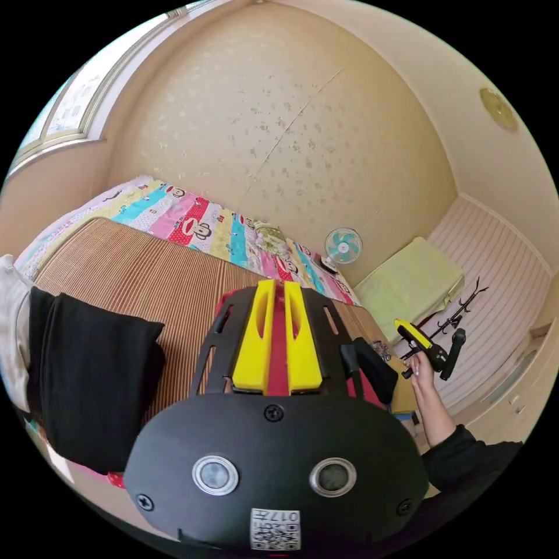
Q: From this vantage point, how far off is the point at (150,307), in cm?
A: Roughly 48.3 centimetres
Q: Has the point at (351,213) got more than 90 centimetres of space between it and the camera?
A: Yep
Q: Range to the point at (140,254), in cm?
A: Roughly 60.3 centimetres
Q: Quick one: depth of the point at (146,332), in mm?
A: Roughly 338 millimetres
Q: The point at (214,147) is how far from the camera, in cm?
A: Roughly 119.6 centimetres
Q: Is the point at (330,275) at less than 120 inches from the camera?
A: Yep
